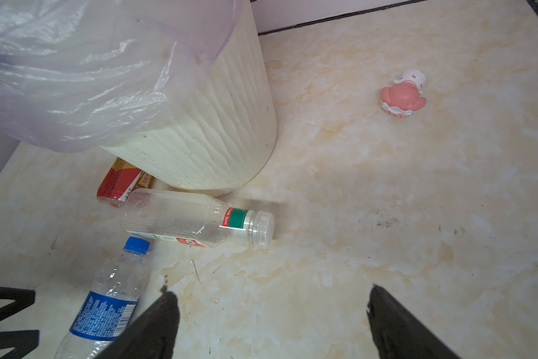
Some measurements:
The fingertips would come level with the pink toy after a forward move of 26.9 cm.
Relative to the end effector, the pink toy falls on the right.
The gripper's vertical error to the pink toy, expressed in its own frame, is 4.0 cm up.
